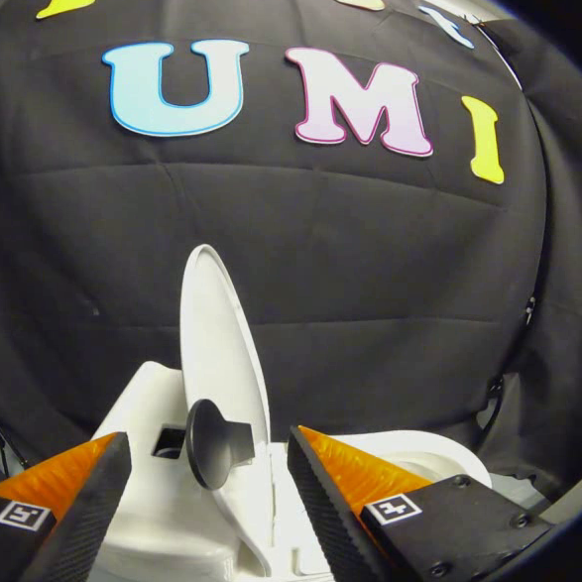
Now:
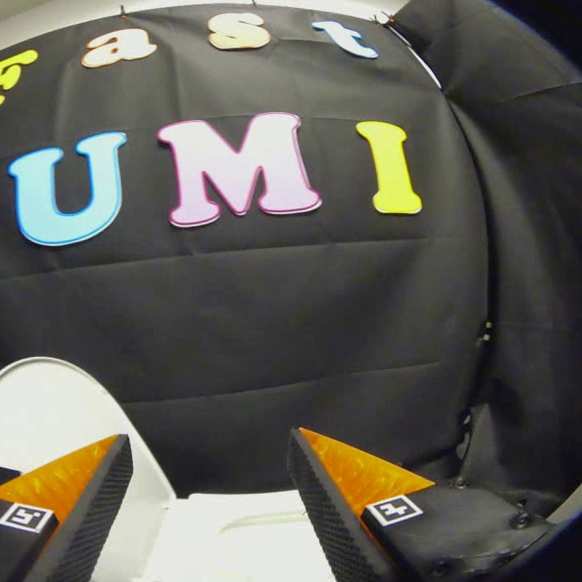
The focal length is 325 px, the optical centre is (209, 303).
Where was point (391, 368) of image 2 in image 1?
[458, 319]
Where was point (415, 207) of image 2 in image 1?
[500, 179]
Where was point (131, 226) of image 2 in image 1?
[247, 133]
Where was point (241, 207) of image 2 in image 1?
[365, 137]
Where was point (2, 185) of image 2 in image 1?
[92, 73]
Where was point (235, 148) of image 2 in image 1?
[362, 84]
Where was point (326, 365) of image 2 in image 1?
[412, 306]
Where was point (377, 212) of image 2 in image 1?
[472, 174]
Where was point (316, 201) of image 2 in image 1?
[429, 150]
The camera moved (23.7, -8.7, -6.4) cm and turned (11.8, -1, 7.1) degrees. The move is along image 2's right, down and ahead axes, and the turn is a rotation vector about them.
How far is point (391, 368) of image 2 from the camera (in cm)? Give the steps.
In image 1: (458, 319)
Lens distortion: too large to triangulate
Depth by eye ~ 75.0 cm
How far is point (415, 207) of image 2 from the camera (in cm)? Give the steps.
In image 1: (500, 179)
Lens distortion: too large to triangulate
Depth by eye ~ 70.4 cm
